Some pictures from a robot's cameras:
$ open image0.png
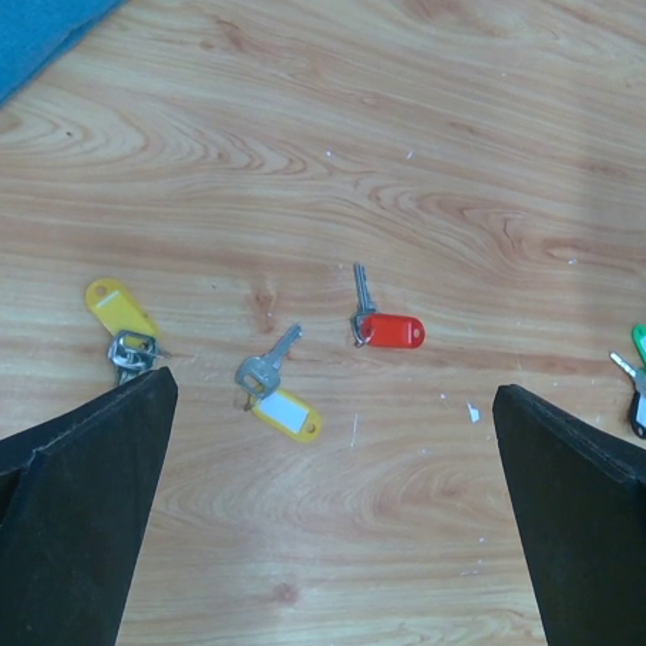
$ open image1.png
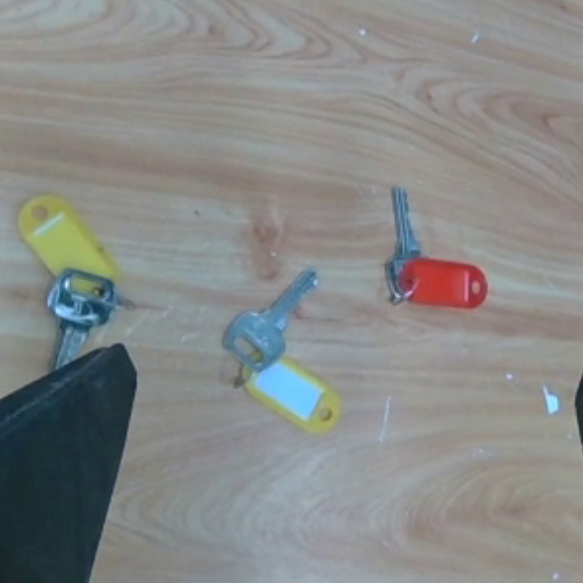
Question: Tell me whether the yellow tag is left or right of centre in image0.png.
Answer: left

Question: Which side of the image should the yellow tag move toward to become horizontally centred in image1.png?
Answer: right

